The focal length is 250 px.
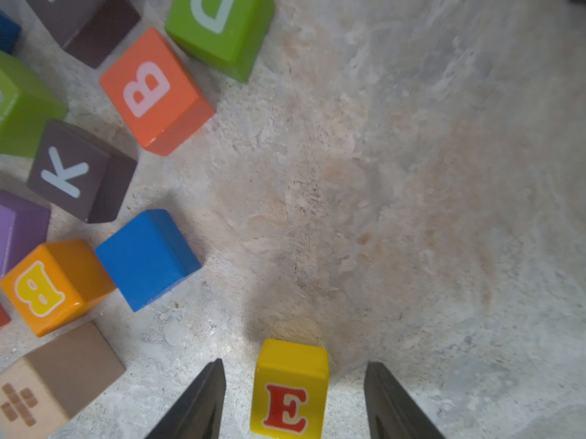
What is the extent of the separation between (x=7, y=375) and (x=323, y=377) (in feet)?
0.420

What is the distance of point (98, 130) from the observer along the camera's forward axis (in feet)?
0.381

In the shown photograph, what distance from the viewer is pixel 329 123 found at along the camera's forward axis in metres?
0.106

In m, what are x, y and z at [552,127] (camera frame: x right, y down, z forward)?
(0.100, -0.033, 0.096)

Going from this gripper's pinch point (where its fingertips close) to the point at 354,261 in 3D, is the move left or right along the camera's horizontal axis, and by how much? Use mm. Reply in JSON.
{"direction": "right", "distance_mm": 26}

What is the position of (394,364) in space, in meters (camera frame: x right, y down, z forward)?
(0.046, 0.061, 0.108)

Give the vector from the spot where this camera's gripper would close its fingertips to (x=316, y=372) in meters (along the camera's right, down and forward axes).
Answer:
(0.008, 0.001, 0.002)

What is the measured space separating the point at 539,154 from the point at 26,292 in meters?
0.218

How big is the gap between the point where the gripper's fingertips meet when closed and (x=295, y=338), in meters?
0.021

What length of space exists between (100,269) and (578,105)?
21.0cm

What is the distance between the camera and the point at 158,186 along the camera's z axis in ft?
0.380

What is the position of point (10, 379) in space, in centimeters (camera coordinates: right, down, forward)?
(-11.5, 6.1, 9.7)

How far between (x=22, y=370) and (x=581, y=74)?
0.790 ft

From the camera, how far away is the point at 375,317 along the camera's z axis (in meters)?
0.108

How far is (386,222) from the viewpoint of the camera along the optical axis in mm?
105

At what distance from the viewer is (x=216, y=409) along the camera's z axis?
0.256ft

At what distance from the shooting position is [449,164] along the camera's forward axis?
0.332ft

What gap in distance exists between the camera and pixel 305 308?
111 millimetres

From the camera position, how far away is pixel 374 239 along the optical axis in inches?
4.18

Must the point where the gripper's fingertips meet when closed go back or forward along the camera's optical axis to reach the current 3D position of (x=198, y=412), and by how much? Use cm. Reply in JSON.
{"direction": "back", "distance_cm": 2.8}

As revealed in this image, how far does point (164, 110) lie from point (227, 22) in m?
0.038
